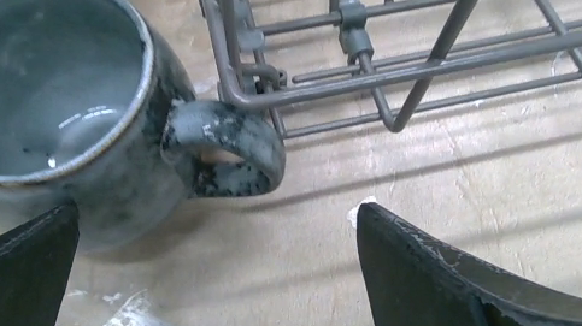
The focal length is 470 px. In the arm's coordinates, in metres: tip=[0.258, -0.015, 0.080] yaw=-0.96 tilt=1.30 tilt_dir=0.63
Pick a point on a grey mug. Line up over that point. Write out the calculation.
Grey mug: at (50, 102)
Spot straight below the gripper: (233, 260)
Gap right in the image ≈ -0.081 m
Gap up in the image ≈ 0.066 m
Image right, in the arm's axes = (cos(yaw), sin(yaw)) = (cos(-0.96), sin(-0.96)) = (0.574, -0.819)
Image up, in the arm's axes = (-sin(yaw), cos(yaw)) = (0.819, 0.574)
Move = gap right × image right + gap up × image up = -0.081 × (0.574, -0.819) + 0.066 × (0.819, 0.574) = (0.008, 0.104) m
Target = tip + move = (0.258, -0.015) + (0.008, 0.104) = (0.266, 0.089) m
Length of the move = √(0.008² + 0.104²) = 0.104 m
Lined up to begin with (within 0.02 m)? 0.104 ≥ 0.02, so no
